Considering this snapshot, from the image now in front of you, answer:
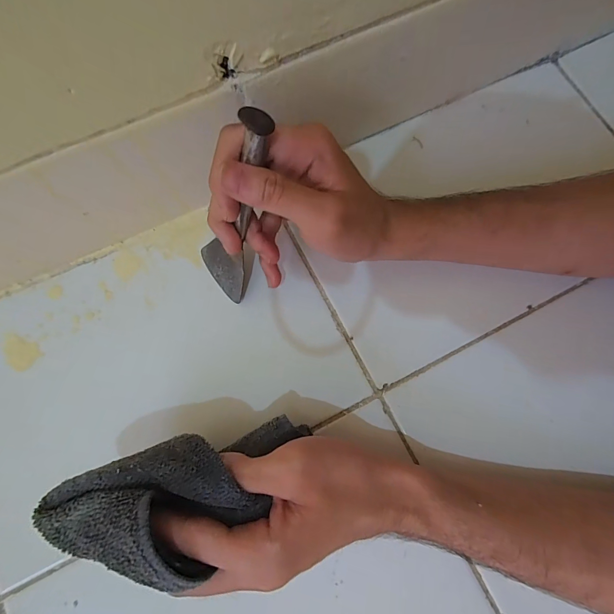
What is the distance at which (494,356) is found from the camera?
0.263 meters

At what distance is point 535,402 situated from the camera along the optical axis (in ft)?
0.840

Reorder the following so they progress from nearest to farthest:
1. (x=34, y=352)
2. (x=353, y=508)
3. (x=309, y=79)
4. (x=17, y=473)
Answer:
(x=353, y=508)
(x=309, y=79)
(x=17, y=473)
(x=34, y=352)

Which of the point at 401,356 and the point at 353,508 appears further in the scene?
the point at 401,356

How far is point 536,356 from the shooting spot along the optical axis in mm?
263

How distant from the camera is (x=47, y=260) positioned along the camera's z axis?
0.282 metres

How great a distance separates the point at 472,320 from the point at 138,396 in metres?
0.267

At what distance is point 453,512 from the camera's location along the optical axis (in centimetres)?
19.3

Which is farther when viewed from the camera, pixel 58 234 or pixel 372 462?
pixel 58 234

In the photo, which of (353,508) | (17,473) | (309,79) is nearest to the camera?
(353,508)

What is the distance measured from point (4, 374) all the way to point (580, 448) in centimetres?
43.8

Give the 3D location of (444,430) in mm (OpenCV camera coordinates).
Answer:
(103, 92, 254)

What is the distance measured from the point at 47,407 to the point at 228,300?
156mm

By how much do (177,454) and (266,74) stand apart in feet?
0.736

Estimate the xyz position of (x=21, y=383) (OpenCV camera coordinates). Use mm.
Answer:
(-220, 59, 262)

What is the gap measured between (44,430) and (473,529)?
0.294 meters

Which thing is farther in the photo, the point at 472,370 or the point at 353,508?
the point at 472,370

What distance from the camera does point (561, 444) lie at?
0.250 meters

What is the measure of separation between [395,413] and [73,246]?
0.293 m

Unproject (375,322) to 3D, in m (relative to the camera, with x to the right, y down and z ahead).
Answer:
(0.055, 0.012, 0.270)

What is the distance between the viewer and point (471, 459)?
24.6 cm

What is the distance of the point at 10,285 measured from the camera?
0.278m

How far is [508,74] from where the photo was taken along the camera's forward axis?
314 mm
